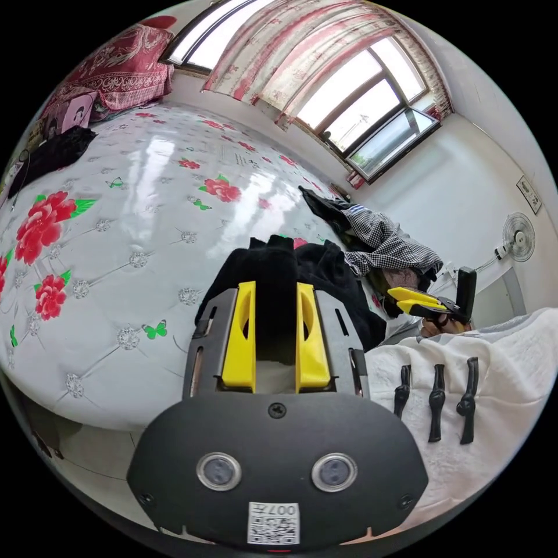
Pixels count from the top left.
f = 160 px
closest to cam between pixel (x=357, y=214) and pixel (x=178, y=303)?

Pixel (x=178, y=303).

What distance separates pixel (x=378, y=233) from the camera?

78.2 cm.

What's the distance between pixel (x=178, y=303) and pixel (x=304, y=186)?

116.6 cm.

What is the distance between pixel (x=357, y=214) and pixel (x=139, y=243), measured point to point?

98.9 cm.

